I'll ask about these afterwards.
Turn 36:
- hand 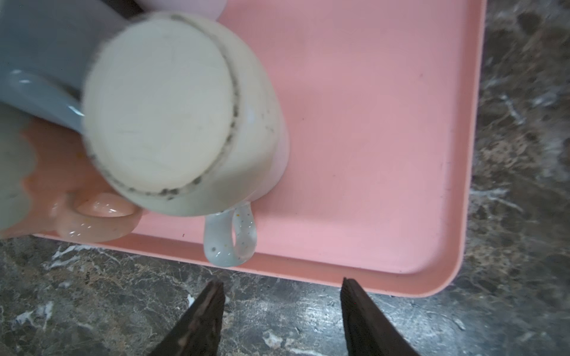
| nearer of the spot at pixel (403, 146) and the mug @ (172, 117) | The mug @ (172, 117) |
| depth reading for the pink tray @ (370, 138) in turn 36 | 6.2 inches |
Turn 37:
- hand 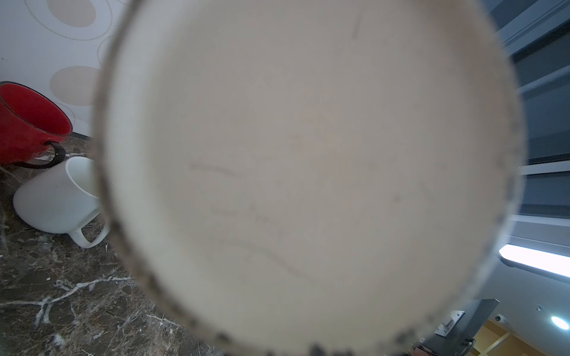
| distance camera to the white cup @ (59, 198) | 11.2 inches |
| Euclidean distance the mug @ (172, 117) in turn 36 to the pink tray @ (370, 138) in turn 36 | 5.5 inches |
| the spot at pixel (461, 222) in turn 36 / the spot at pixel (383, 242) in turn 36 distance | 2.1 inches |
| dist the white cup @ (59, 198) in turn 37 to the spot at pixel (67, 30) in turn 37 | 10.9 inches |
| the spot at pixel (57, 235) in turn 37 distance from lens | 12.3 inches |
